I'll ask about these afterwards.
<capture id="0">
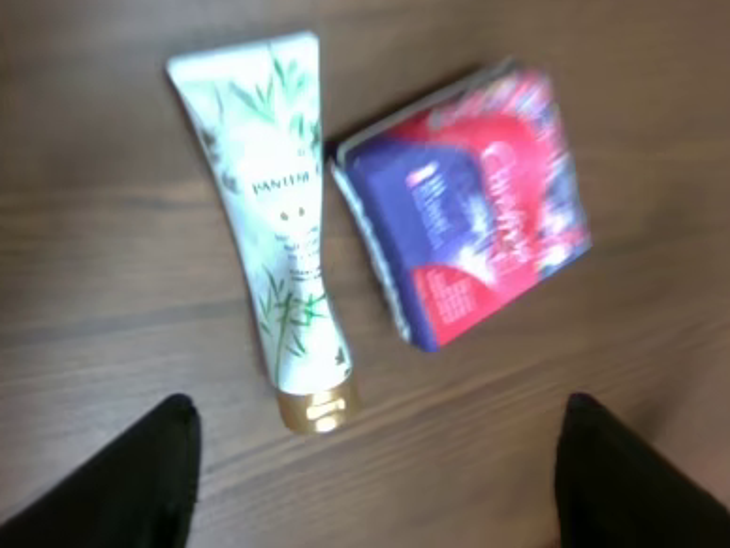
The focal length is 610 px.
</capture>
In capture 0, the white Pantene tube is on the left.
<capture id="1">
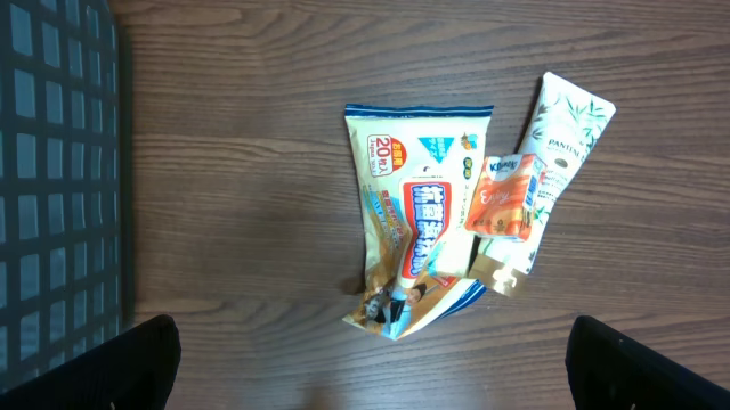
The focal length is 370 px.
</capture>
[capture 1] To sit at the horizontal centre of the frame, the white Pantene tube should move left.
